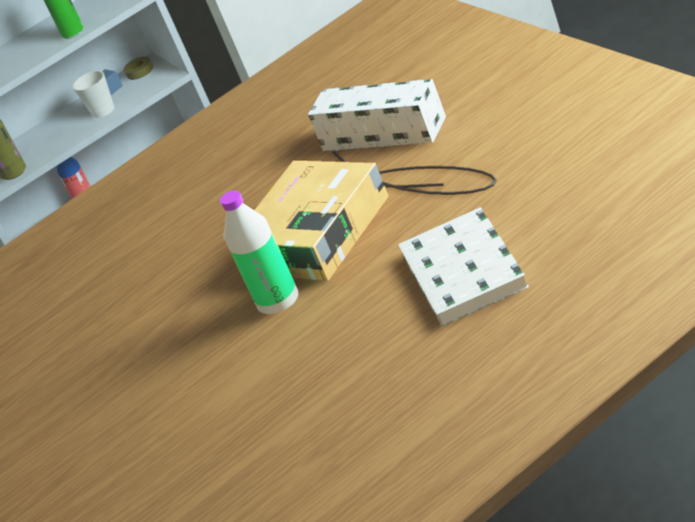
1. What's the spatial distance between the box at (321,213) and the book at (462,266)?
Approx. 0.26m
2. What's the z-distance of the book at (462,266) from the camera?
Approx. 2.38m
3. Looking at this photo, what's the depth of the bottle at (257,256)?
Approx. 2.42m
4. How far away does the point at (323,344) sit from the point where this was shot?
Approx. 2.39m
5. The box at (321,213): less than 1.9m from camera?
No
6. What's the straight distance from the bottle at (257,256) over to the point at (323,344)?
Approx. 0.16m
7. Is distance camera to the point at (467,247) smaller than 4m?
Yes
8. Range to the point at (517,224)?
Approx. 2.45m
